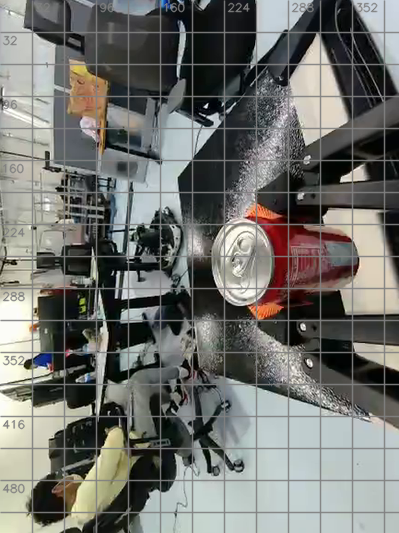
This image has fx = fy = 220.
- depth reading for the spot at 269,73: 30 centimetres.
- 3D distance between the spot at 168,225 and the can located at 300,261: 234 centimetres.
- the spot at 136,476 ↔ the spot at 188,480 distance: 154 centimetres.
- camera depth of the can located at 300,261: 12 centimetres.
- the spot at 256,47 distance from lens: 138 centimetres.
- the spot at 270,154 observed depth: 30 centimetres.
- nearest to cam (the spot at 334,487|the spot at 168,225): The spot at 334,487.
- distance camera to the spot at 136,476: 128 centimetres.
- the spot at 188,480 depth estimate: 235 centimetres.
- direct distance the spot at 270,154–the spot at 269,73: 12 centimetres.
